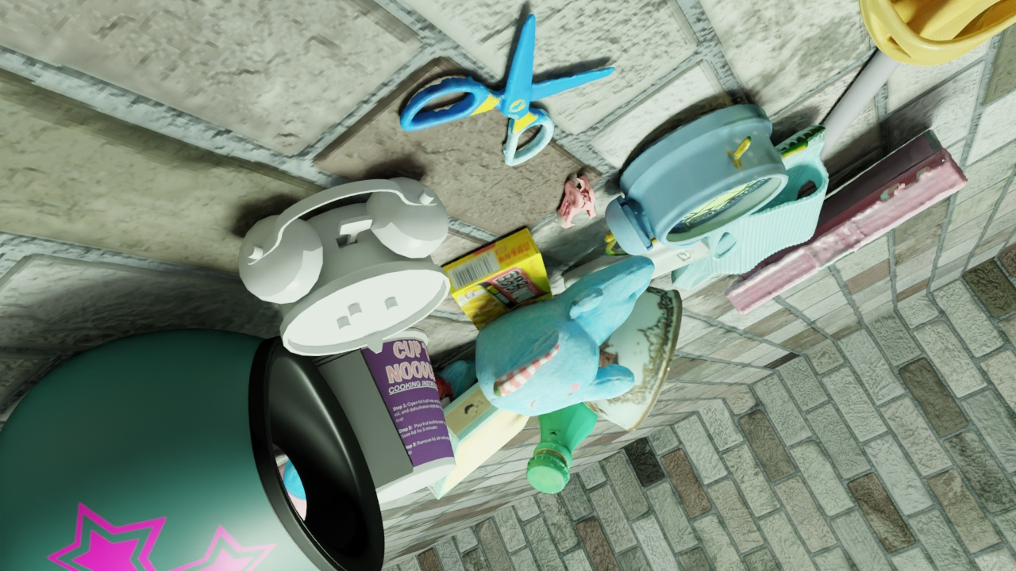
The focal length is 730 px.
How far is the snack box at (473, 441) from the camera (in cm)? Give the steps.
Endpoints: (434, 496), (527, 416)
Actual span ≈ 13.5 cm
Span in the image = √((527 − 434)² + (496 − 416)²) = 123 px
Distance from the camera = focal length × actual span / span in the image = 730 × 13.5 / 123 = 80.1 cm
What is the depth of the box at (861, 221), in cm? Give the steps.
Endpoints: (727, 291), (951, 158)
Actual span ≈ 26.6 cm
Span in the image = √((951 − 727)² + (291 − 158)²) = 261 px
Distance from the camera = focal length × actual span / span in the image = 730 × 26.6 / 261 = 74.4 cm
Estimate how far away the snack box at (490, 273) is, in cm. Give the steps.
Endpoints: (451, 297), (542, 257)
Actual span ≈ 8.4 cm
Span in the image = √((542 − 451)² + (297 − 257)²) = 99 px
Distance from the camera = focal length × actual span / span in the image = 730 × 8.4 / 99 = 61.9 cm
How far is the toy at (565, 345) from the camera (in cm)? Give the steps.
Endpoints: (475, 350), (654, 271)
Actual span ≈ 16.6 cm
Span in the image = √((654 − 475)² + (350 − 271)²) = 196 px
Distance from the camera = focal length × actual span / span in the image = 730 × 16.6 / 196 = 61.8 cm
